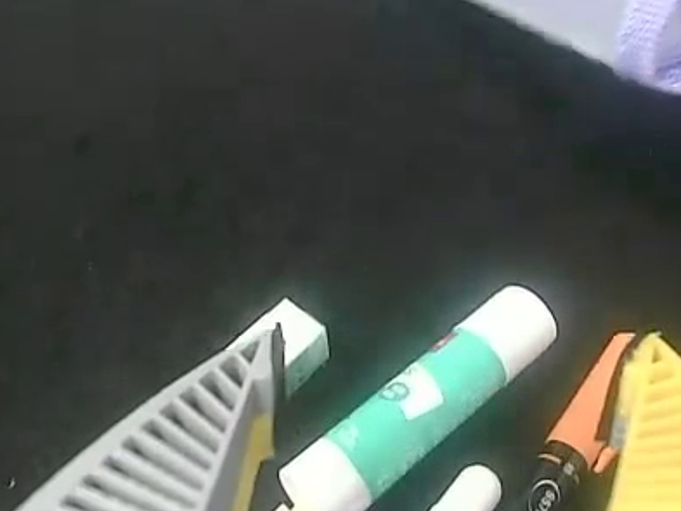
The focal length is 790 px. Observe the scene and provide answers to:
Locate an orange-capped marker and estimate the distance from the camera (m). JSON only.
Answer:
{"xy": [567, 442], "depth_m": 0.198}

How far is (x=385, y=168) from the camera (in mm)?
271

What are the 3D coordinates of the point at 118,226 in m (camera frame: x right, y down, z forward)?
(-0.073, -0.010, 0.260)

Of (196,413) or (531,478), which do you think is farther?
(531,478)

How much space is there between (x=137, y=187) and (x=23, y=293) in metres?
0.051

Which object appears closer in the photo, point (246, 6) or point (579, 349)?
point (579, 349)

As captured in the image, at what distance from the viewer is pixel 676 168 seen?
0.264 m

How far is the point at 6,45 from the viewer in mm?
320

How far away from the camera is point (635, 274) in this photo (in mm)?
239

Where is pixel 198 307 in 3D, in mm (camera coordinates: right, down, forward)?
(-43, 16, 239)

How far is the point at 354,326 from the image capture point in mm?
233

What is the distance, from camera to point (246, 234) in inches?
10.05

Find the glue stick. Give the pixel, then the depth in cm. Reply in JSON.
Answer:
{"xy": [420, 406], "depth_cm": 20.0}

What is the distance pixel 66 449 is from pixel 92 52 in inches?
6.63

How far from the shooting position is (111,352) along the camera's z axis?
0.759ft

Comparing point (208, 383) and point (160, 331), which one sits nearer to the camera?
point (208, 383)

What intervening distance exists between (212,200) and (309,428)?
9.0 centimetres

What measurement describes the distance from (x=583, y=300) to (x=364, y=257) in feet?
0.221

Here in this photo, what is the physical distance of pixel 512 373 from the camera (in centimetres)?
21.1
